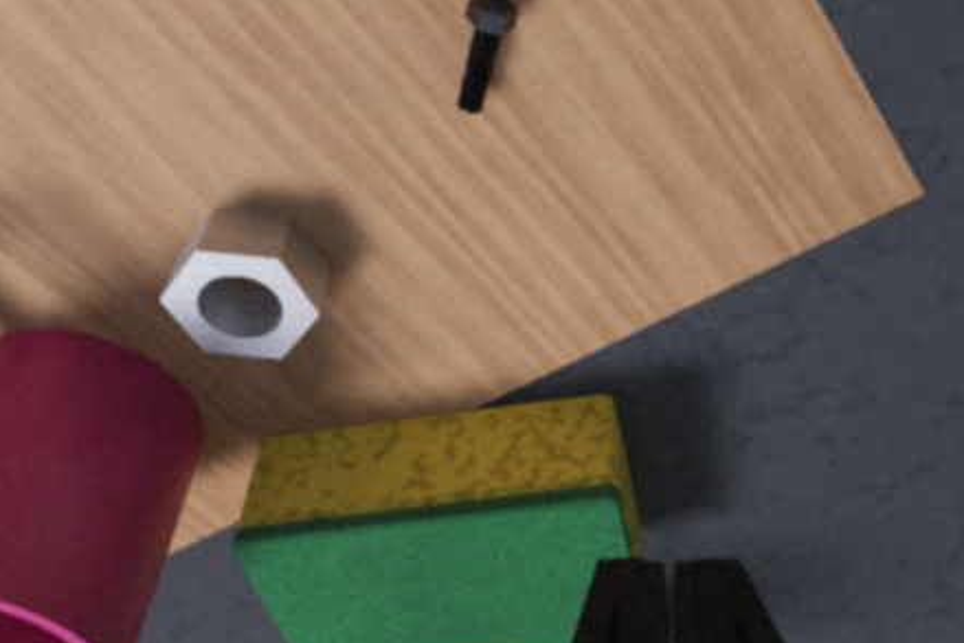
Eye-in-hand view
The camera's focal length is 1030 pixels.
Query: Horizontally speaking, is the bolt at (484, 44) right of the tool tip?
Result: nope
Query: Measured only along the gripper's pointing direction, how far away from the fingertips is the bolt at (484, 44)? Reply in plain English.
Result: Projected onto the approach axis, the distance from the fingertips to the bolt at (484, 44) comes to 5.3 inches.
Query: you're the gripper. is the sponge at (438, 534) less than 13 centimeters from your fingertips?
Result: nope
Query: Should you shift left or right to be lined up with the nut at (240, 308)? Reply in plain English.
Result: Compared with the jaws, the nut at (240, 308) is off to the left.
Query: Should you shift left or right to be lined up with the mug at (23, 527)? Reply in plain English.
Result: Aligning the TCP with the mug at (23, 527) requires a shift to the left.
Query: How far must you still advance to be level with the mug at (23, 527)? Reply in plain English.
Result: Depth-wise, along the approach, the mug at (23, 527) lies in front of the fingers by 3.3 inches.
